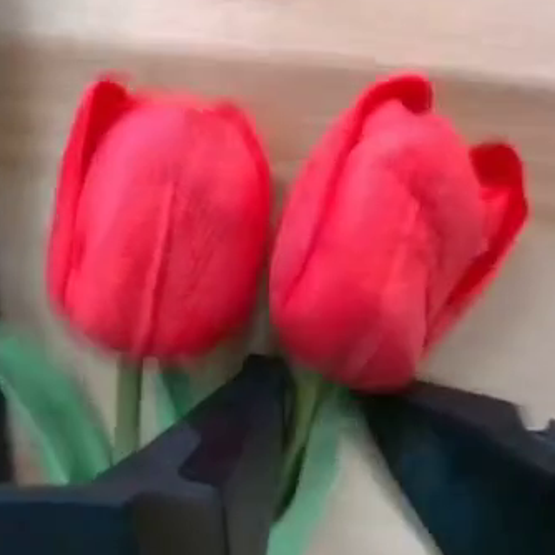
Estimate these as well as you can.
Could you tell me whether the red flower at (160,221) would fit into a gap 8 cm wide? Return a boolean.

true

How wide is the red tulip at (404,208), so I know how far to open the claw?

about 4.0 cm

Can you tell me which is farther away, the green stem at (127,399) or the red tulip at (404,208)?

the green stem

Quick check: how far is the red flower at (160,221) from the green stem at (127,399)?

about 4.8 cm

